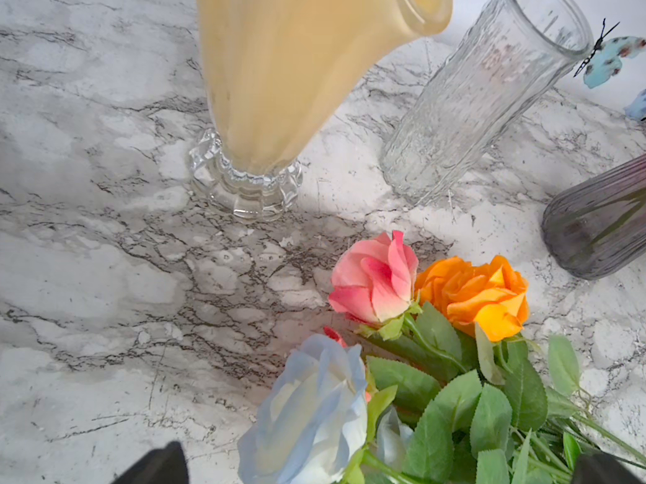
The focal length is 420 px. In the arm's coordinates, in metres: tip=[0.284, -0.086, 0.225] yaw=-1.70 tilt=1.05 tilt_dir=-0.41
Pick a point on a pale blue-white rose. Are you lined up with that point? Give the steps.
Pale blue-white rose: pixel (307, 432)
Going straight down, the gripper lands at: (269, 480)
Error right in the image ≈ 0.012 m
Error up in the image ≈ 0.018 m
Image right, in the arm's axes = (cos(yaw), sin(yaw)) = (cos(-1.70), sin(-1.70)) = (-0.129, -0.992)
Image up, in the arm's axes = (-sin(yaw), cos(yaw)) = (0.992, -0.129)
Move = error right × image right + error up × image up = 0.012 × (-0.129, -0.992) + 0.018 × (0.992, -0.129) = (0.016, -0.014) m
Target = tip + move = (0.284, -0.086) + (0.016, -0.014) = (0.300, -0.100) m
Distance to move = √(0.016² + (-0.014)²) = 0.021 m
Lined up (within 0.02 m)? 0.021 ≥ 0.02, so no
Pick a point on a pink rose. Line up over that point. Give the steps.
Pink rose: pixel (374, 275)
Going straight down, the gripper lands at: (269, 480)
Error right in the image ≈ 0.055 m
Error up in the image ≈ 0.106 m
Image right, in the arm's axes = (cos(yaw), sin(yaw)) = (cos(-1.70), sin(-1.70)) = (-0.129, -0.992)
Image up, in the arm's axes = (-sin(yaw), cos(yaw)) = (0.992, -0.129)
Move = error right × image right + error up × image up = 0.055 × (-0.129, -0.992) + 0.106 × (0.992, -0.129) = (0.098, -0.068) m
Target = tip + move = (0.284, -0.086) + (0.098, -0.068) = (0.382, -0.154) m
Distance to move = √(0.098² + (-0.068)²) = 0.119 m
Already lined up (within 0.02 m)? 0.119 ≥ 0.02, so no
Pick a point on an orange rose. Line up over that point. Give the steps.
Orange rose: pixel (477, 295)
Going straight down, the gripper lands at: (269, 480)
Error right in the image ≈ 0.131 m
Error up in the image ≈ 0.105 m
Image right, in the arm's axes = (cos(yaw), sin(yaw)) = (cos(-1.70), sin(-1.70)) = (-0.129, -0.992)
Image up, in the arm's axes = (-sin(yaw), cos(yaw)) = (0.992, -0.129)
Move = error right × image right + error up × image up = 0.131 × (-0.129, -0.992) + 0.105 × (0.992, -0.129) = (0.087, -0.143) m
Target = tip + move = (0.284, -0.086) + (0.087, -0.143) = (0.371, -0.229) m
Distance to move = √(0.087² + (-0.143)²) = 0.167 m
Already lined up (within 0.02 m)? 0.167 ≥ 0.02, so no
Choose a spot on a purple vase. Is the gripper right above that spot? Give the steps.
Purple vase: pixel (609, 218)
Going straight down, the gripper lands at: (269, 480)
Error right in the image ≈ 0.313 m
Error up in the image ≈ 0.214 m
Image right, in the arm's axes = (cos(yaw), sin(yaw)) = (cos(-1.70), sin(-1.70)) = (-0.129, -0.992)
Image up, in the arm's axes = (-sin(yaw), cos(yaw)) = (0.992, -0.129)
Move = error right × image right + error up × image up = 0.313 × (-0.129, -0.992) + 0.214 × (0.992, -0.129) = (0.172, -0.338) m
Target = tip + move = (0.284, -0.086) + (0.172, -0.338) = (0.456, -0.424) m
Distance to move = √(0.172² + (-0.338)²) = 0.379 m
Lined up (within 0.02 m)? 0.379 ≥ 0.02, so no
